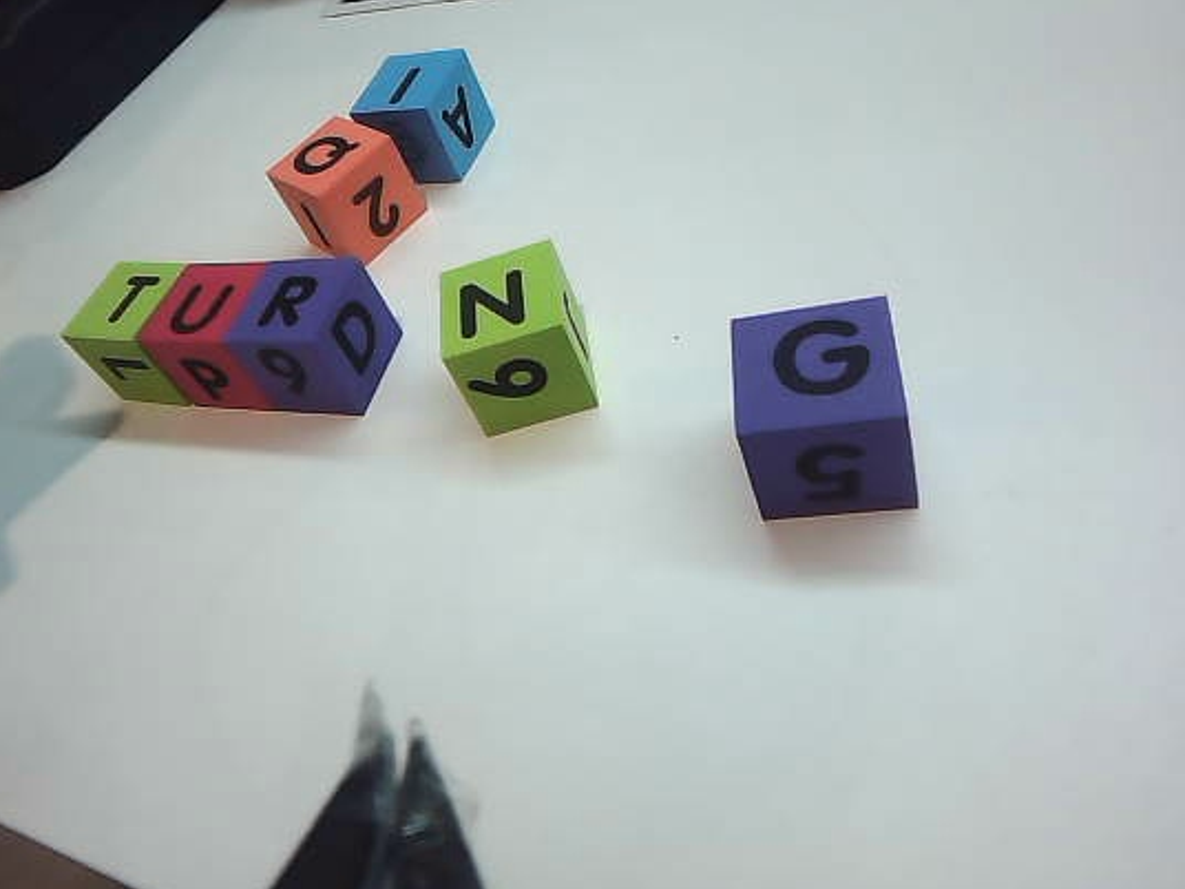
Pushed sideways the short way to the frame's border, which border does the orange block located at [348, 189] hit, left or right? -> Left
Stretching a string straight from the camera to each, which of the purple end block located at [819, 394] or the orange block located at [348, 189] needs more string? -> The orange block
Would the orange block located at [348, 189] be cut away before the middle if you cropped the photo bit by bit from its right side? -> No
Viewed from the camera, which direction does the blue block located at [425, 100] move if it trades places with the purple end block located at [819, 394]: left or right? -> Right
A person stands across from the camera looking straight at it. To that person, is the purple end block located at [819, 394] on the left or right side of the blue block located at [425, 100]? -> Left
